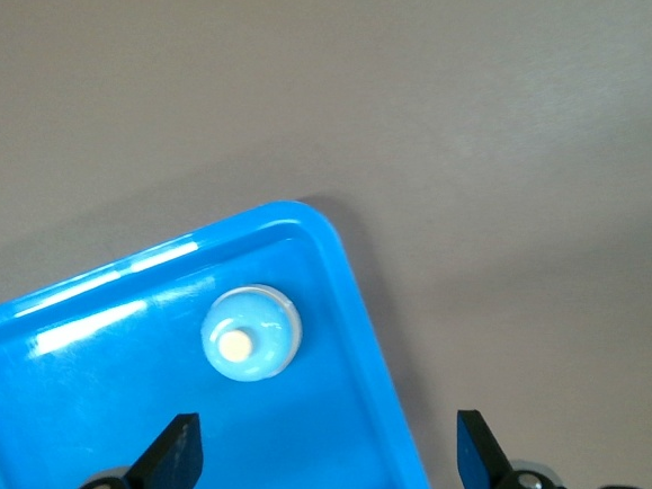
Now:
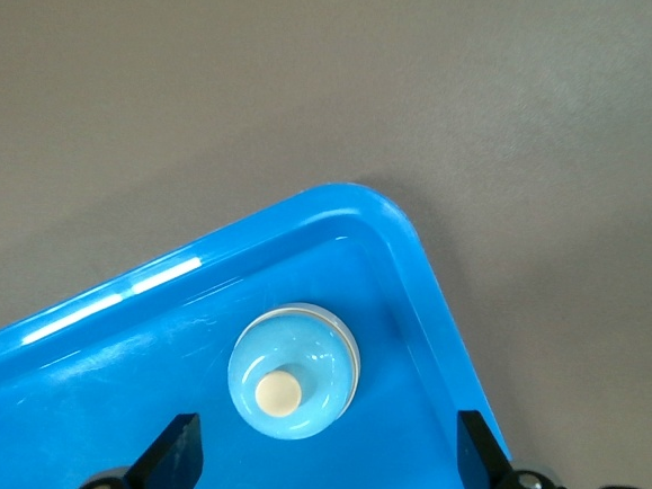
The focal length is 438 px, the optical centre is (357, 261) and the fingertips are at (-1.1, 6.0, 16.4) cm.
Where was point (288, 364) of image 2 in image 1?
[244, 326]
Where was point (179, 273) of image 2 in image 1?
[170, 258]
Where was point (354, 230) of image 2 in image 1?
[299, 234]
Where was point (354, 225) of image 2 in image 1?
[298, 231]
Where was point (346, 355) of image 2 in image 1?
[289, 325]
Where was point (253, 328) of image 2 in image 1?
[223, 300]
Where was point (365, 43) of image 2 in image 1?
[317, 96]
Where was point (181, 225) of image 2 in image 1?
[176, 222]
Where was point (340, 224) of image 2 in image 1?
[289, 229]
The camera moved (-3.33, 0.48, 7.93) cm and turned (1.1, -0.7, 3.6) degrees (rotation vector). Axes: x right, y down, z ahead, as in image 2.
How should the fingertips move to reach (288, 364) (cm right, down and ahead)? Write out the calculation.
Match in image 1: (244, 326)
Lens distortion: small
Without the rotation = (244, 326) rotated by (-1.1, 0.7, -3.6) degrees = (254, 341)
Disparity in x = 254 - 288 = -34 px
Pixels from centre = 254 - 357 = -103 px
Depth = (focal length · move right - pixels from centre · move ahead) / disparity = (438 · (-3.33) - (-103) · 7.93) / (-34) = (-1458.54 - (-816.79)) / (-34) = -641.75 / (-34) = 18.9 cm
Right of the camera = (x - centre x) · depth / focal length = (288 - 357) · 18.9 / 438 = -3.0 cm
Down from the camera = (y - centre y) · depth / focal length = (364 - 261) · 18.9 / 438 = 4.4 cm
Offset = (right, down, depth) - fingertips = (-3.0, 4.4, 18.9) - (-1.1, 6.0, 16.4) = (-1.9, -1.6, 2.5) cm
Would closing now pinch that exact spot? no
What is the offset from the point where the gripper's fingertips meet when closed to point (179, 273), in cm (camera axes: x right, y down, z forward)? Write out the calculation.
Match in image 1: (170, 258)
Lens distortion: small
Without the rotation = (170, 258) rotated by (-1.1, 0.7, -3.6) degrees = (177, 278)
Disparity in y = 278 - 273 = 5 px, too small to triangulate
Depth by eye ≈ 19.4 cm
Right of the camera = (x - centre x) · depth / focal length = (179 - 357) · 19.4 / 438 = -7.9 cm
Down from the camera = (y - centre y) · depth / focal length = (273 - 261) · 19.4 / 438 = 0.5 cm
Offset = (right, down, depth) - fingertips = (-7.9, 0.5, 19.4) - (-1.1, 6.0, 16.4) = (-6.8, -5.5, 3.0) cm
Would closing now pinch that exact spot? no
